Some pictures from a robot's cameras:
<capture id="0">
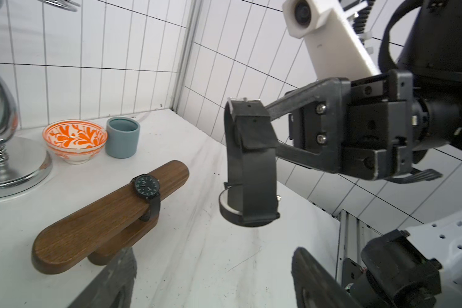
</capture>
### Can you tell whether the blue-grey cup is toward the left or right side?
Left

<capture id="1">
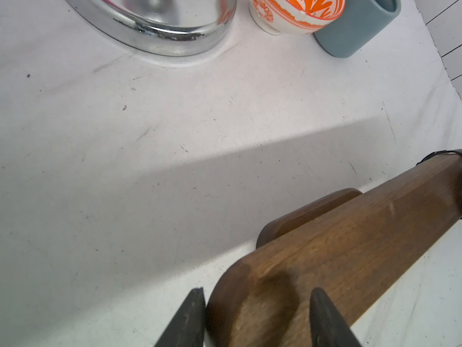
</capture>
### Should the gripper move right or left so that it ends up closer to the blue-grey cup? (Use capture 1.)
Right

